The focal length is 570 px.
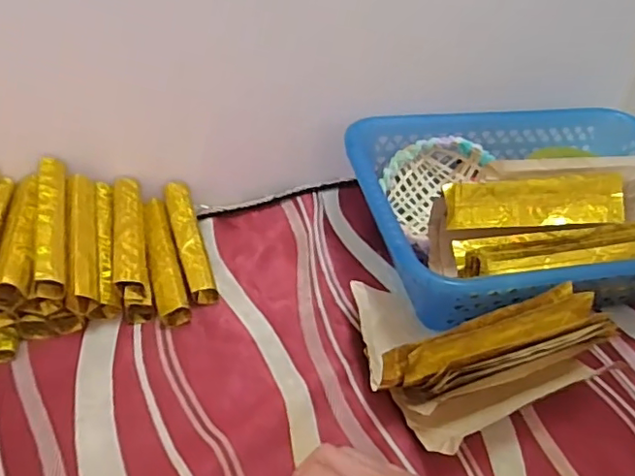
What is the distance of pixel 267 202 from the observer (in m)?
0.567

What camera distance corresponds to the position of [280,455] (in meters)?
0.379

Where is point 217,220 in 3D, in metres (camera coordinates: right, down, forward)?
(-0.095, -0.017, 0.556)

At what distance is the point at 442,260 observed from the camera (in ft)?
1.545

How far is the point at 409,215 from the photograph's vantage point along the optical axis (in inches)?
21.52

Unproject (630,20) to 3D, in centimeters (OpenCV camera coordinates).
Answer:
(32.1, -22.3, 56.1)

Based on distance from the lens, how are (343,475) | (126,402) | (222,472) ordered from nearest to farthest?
(343,475), (222,472), (126,402)

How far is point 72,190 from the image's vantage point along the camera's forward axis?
491mm

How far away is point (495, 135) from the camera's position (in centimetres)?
57.5

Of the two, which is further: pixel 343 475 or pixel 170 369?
pixel 170 369

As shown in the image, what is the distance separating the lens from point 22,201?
479 mm

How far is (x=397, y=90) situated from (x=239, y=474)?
43.4 cm

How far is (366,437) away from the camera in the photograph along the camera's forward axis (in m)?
0.384

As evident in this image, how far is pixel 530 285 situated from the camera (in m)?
0.412

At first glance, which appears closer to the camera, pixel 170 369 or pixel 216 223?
pixel 170 369

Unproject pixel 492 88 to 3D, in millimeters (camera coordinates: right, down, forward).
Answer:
(195, -167, 622)

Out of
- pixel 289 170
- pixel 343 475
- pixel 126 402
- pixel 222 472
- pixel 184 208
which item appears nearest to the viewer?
pixel 343 475

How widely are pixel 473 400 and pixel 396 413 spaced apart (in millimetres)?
60

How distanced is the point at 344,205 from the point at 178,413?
0.855 ft

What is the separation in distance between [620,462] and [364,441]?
177 millimetres

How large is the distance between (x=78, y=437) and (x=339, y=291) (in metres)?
0.219

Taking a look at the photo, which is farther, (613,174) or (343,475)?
(613,174)

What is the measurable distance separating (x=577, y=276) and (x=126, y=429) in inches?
13.58
